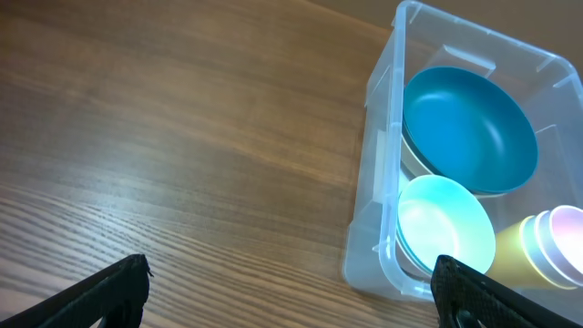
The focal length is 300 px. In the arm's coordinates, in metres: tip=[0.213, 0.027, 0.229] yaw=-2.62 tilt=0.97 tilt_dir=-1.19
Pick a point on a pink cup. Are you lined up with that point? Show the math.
Pink cup: at (559, 223)
Spot straight below the gripper: (239, 307)
Error right in the image ≈ 0.300 m
Error up in the image ≈ 0.075 m
Image right, in the arm's axes = (cos(yaw), sin(yaw)) = (cos(-2.62), sin(-2.62)) = (-0.867, -0.498)
Image up, in the arm's axes = (-sin(yaw), cos(yaw)) = (0.498, -0.867)
Move = error right · image right + error up · image up = 0.300 · (-0.867, -0.498) + 0.075 · (0.498, -0.867) = (-0.223, -0.214) m
Goal = tip + move = (0.213, 0.027) + (-0.223, -0.214) = (-0.010, -0.187) m
Distance to move = √((-0.223)² + (-0.214)²) = 0.309 m
Lined up (within 0.02 m)? 0.309 ≥ 0.02, so no
